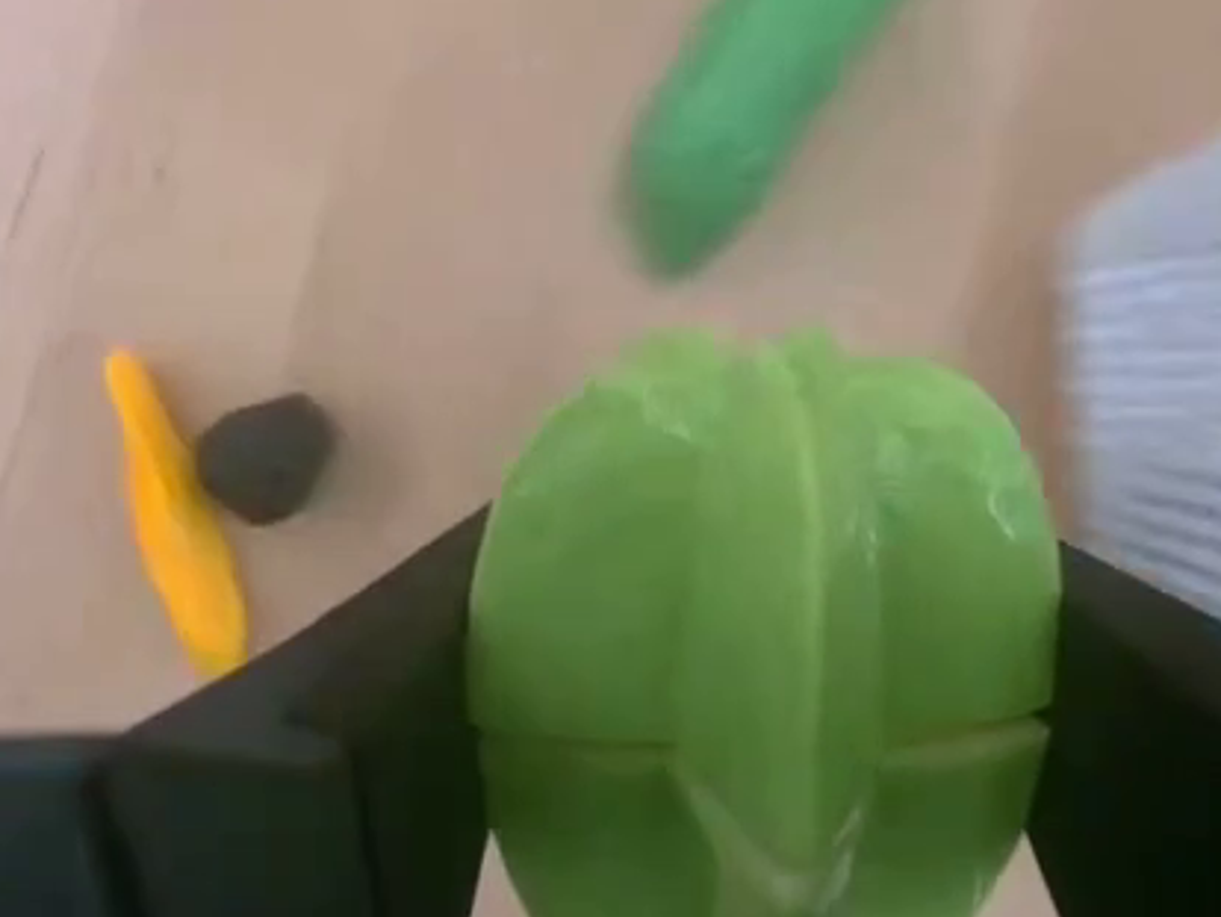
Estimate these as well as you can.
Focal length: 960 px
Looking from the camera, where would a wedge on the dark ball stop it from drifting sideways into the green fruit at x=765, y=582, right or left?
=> right
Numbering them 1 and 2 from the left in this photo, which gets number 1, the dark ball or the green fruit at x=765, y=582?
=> the dark ball
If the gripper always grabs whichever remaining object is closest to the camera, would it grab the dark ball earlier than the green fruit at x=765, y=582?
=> no
